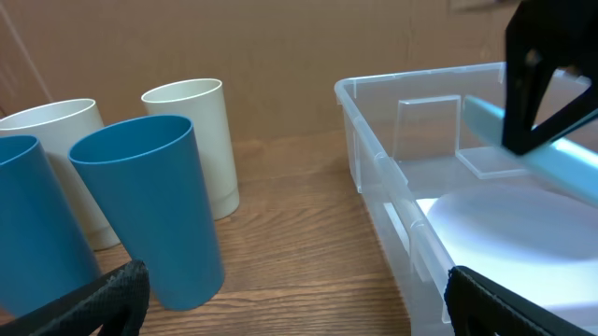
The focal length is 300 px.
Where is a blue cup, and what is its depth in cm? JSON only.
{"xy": [134, 159], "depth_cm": 19.9}
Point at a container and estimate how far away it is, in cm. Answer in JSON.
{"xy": [463, 209], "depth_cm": 33.8}
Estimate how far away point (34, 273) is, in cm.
24.1
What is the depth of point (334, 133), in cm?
60.2
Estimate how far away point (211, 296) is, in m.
0.292
